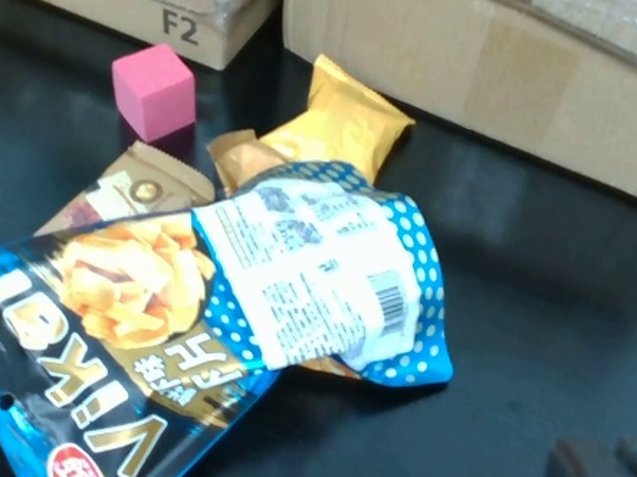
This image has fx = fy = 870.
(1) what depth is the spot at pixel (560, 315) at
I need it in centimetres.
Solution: 48.2 centimetres.
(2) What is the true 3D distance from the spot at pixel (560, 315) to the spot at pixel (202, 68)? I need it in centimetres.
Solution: 27.8 centimetres.
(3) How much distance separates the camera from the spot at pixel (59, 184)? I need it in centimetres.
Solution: 50.5 centimetres.
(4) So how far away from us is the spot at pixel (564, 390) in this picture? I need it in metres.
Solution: 0.453 metres.
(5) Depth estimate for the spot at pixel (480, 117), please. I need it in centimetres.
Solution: 54.8 centimetres.
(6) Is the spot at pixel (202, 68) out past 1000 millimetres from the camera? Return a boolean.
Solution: False
